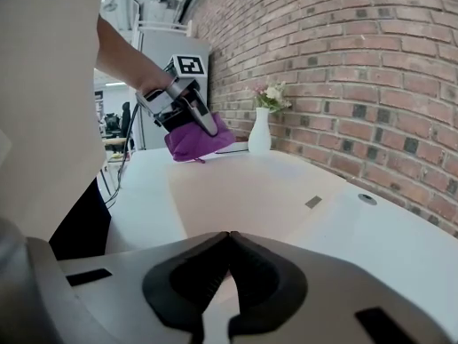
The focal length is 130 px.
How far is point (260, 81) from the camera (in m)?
0.65
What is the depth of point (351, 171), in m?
0.37
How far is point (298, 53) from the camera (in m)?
0.43
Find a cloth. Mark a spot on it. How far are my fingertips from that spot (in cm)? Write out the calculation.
Where the fingertips would meet: pixel (217, 228), depth: about 10.7 cm
Cloth: pixel (187, 143), depth: about 29.4 cm
Ahead = object depth - fingertip depth = 29.4 - 10.7 = 18.7 cm
Right of the fingertips: about -8.0 cm
Down from the fingertips: about -10.1 cm
Total distance = sqrt(ahead^2 + right^2 + down^2) = sqrt(18.7^2 + (-8.0)^2 + (-10.1)^2) = 22.7 cm
